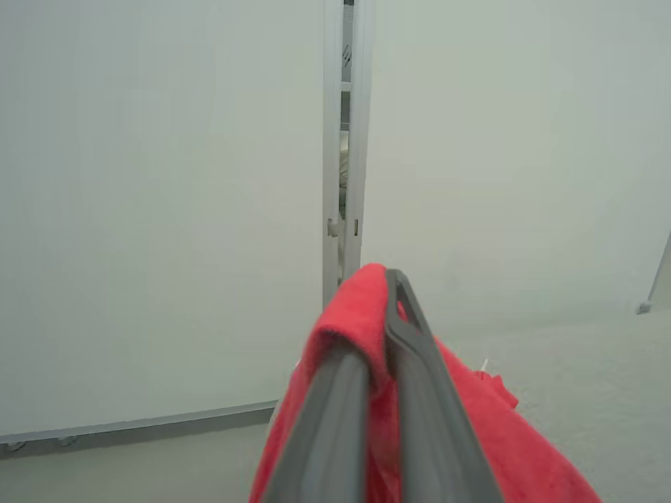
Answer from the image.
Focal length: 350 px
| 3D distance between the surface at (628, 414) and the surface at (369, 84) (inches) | 25.0 |
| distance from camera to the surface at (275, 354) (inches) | 30.8 |
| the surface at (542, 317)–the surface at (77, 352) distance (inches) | 43.4 |
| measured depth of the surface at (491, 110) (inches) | 27.3 |
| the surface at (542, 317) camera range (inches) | 36.1 |
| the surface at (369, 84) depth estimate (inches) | 25.0 |
